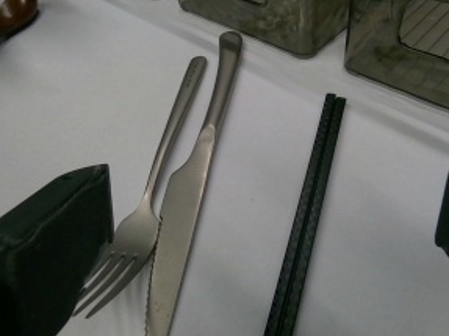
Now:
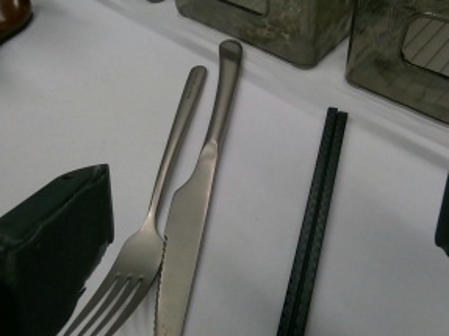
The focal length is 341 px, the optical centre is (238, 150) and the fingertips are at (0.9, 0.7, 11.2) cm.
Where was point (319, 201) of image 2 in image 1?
[316, 183]
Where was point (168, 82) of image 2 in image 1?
[168, 72]
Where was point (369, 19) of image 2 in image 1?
[368, 6]
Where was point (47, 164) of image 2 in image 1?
[48, 150]
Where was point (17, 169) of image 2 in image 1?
[18, 154]
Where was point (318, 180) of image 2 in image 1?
[314, 163]
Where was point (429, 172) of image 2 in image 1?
[428, 155]
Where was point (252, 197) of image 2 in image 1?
[248, 179]
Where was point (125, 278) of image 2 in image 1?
[120, 256]
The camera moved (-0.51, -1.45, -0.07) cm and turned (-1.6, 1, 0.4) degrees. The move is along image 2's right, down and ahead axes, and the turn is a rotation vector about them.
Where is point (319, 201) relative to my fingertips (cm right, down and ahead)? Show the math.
Same point in image 1: (316, 183)
Lens distortion: small
Corrected for the turn = (316, 183) rotated by (1.6, -1, -0.4) degrees = (310, 173)
Disparity in y = 173 − 201 = -28 px
Pixels from centre = 173 − 150 = 23 px
Depth = (focal length × move down − pixels from centre × move ahead) ÷ disparity = (341 × (-1.45) − 23 × (-0.07)) ÷ (-28) = (-494.45 − (-1.61)) ÷ (-28) = -492.84 ÷ (-28) = 17.6 cm
Right of the camera = (x − centre x) × depth ÷ focal length = (319 − 238) × 17.6 ÷ 341 = 4.2 cm
Down from the camera = (y − centre y) × depth ÷ focal length = (201 − 150) × 17.6 ÷ 341 = 2.6 cm
From the fingertips = (right, down, depth) − fingertips = (4.2, 2.6, 17.6) − (0.9, 0.7, 11.2) = (3.3, 1.9, 6.4) cm
Between the fingers? no
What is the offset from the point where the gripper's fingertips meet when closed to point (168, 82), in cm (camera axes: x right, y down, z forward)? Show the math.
Same point in image 1: (168, 72)
Lens distortion: small
Corrected for the turn = (168, 72) rotated by (1.6, -1, -0.4) degrees = (161, 62)
Disparity in y = 62 − 82 = -20 px
Pixels from centre = 62 − 150 = -88 px
Depth = (focal length × move down − pixels from centre × move ahead) ÷ disparity = (341 × (-1.45) − (-88) × (-0.07)) ÷ (-20) = (-494.45 − 6.16) ÷ (-20) = -500.61 ÷ (-20) = 25.0 cm
Right of the camera = (x − centre x) × depth ÷ focal length = (168 − 238) × 25.0 ÷ 341 = -5.1 cm
Down from the camera = (y − centre y) × depth ÷ focal length = (82 − 150) × 25.0 ÷ 341 = -5.0 cm
From the fingertips = (right, down, depth) − fingertips = (-5.1, -5.0, 25.0) − (0.9, 0.7, 11.2) = (-6.0, -5.7, 13.8) cm
Between the fingers? no
